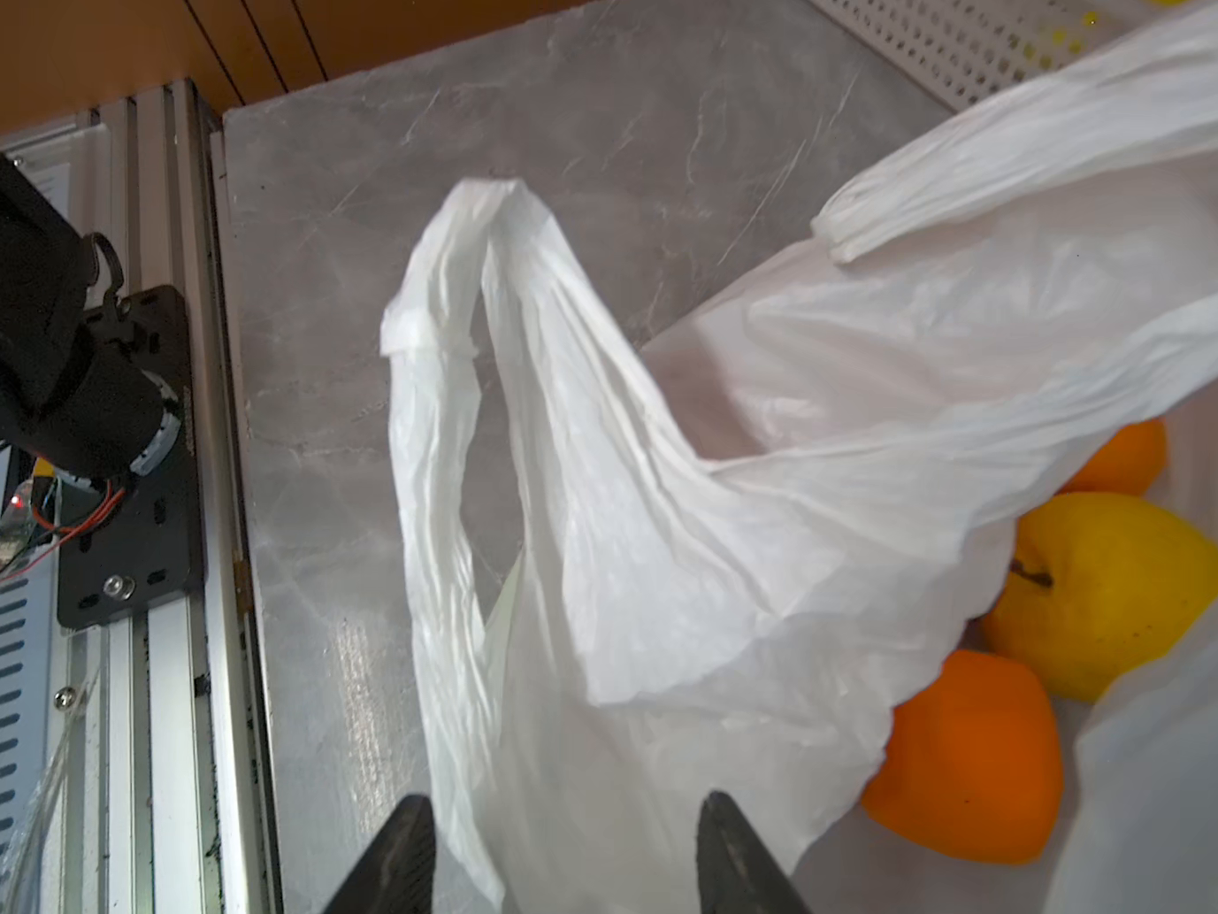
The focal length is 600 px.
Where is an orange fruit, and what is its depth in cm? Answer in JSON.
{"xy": [966, 789], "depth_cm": 19.8}
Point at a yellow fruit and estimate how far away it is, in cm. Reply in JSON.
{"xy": [1113, 579], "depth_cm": 21.6}
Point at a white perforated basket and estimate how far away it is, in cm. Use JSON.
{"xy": [971, 29], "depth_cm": 33.9}
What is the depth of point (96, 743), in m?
0.279
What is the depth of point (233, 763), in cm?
27.5
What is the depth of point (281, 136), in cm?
44.4
